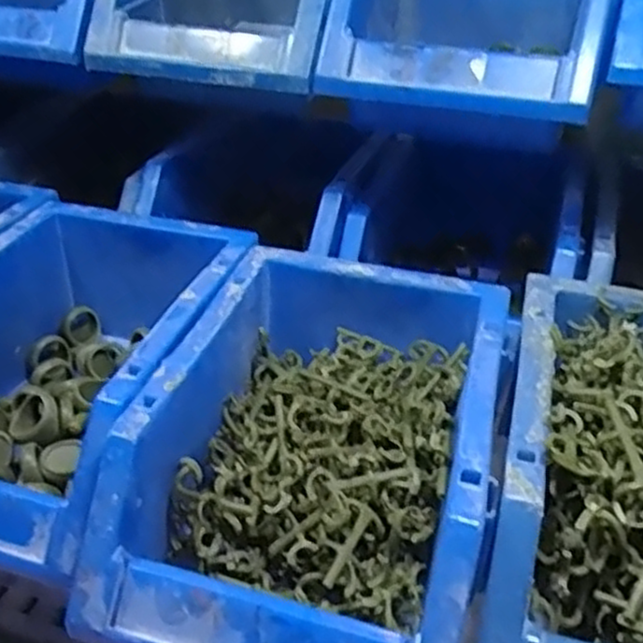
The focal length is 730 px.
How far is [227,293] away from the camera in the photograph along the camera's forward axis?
1.021ft

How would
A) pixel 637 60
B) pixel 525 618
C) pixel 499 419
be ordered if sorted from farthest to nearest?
pixel 637 60, pixel 499 419, pixel 525 618

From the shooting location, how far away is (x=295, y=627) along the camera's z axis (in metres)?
0.23

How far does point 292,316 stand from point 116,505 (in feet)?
0.48

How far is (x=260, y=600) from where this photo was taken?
22.9 cm

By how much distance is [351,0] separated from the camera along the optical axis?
0.33 m

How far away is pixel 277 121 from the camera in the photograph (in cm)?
47.8

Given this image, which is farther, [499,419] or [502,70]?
[502,70]

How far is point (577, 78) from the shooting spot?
1.002 ft

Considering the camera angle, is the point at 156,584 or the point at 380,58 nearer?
the point at 156,584

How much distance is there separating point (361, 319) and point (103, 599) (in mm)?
176

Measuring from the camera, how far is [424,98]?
0.32m

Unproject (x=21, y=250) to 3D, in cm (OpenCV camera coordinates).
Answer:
(-14.9, -3.5, 35.8)

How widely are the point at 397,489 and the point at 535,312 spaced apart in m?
0.10

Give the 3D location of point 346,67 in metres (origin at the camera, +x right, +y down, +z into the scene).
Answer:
(0.011, -0.115, 0.329)

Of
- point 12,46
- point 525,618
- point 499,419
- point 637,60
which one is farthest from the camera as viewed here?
point 12,46

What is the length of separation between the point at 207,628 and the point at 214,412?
8.8 centimetres

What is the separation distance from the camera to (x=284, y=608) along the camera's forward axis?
22.8cm

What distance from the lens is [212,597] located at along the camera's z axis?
0.754 ft

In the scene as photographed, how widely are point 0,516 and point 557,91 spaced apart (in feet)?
0.90

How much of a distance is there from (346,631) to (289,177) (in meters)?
0.35

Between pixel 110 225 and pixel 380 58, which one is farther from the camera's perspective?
pixel 110 225

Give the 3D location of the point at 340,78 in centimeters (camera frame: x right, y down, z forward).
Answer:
(0.9, -10.9, 32.8)
